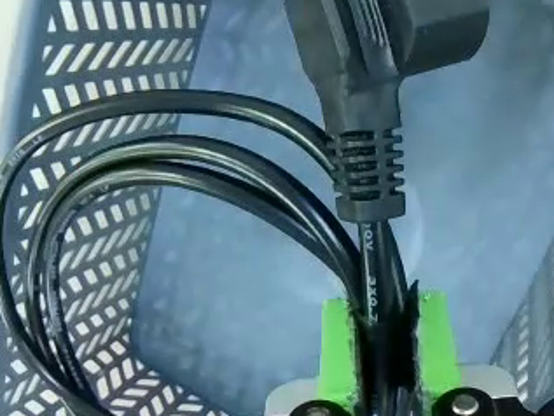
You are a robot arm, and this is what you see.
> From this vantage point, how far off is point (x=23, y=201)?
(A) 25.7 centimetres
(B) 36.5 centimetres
A
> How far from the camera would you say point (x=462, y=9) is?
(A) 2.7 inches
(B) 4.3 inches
B
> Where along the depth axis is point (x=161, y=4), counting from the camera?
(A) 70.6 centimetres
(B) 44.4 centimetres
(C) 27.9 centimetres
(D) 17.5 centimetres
C
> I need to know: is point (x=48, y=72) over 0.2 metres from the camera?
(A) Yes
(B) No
A
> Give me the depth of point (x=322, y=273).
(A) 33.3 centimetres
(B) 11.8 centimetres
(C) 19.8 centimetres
A
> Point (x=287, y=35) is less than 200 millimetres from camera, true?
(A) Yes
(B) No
B
